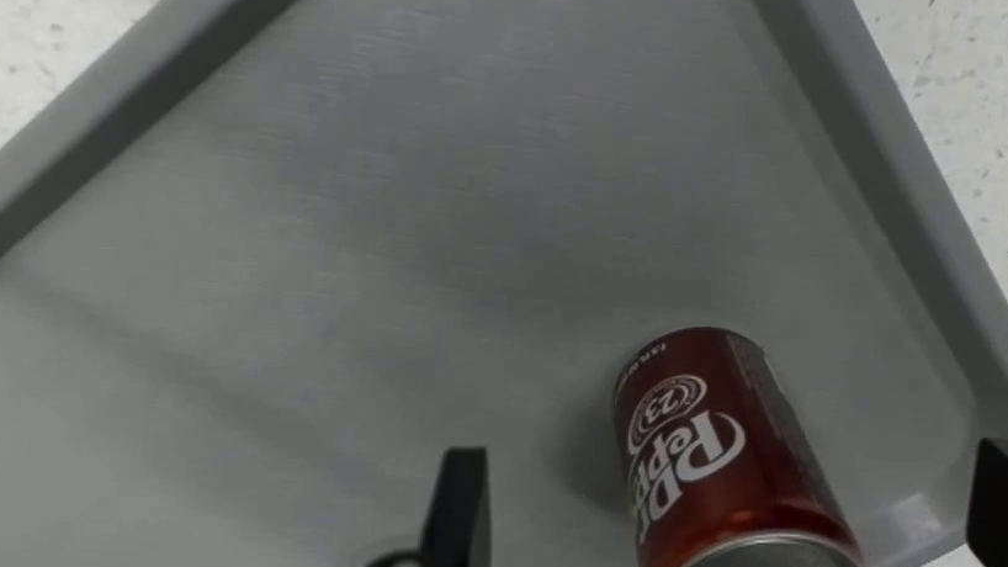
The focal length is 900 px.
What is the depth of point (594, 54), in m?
0.26
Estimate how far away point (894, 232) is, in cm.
28.2
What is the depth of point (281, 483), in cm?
32.9
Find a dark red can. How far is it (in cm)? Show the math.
Pixel: (738, 476)
Edges: (633, 518), (827, 485)
Size in pixels = √((827 - 633)² + (518 - 485)²) = 197 px
True size ≈ 5.3 cm
Distance = focal length · true size / size in pixels = 900 · 5.3 / 197 = 24.2 cm
